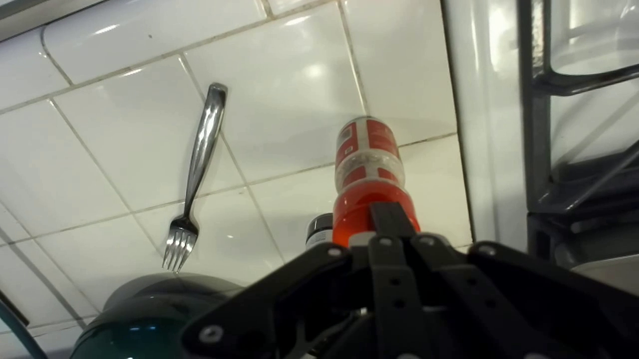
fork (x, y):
[201, 149]
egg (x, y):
not found
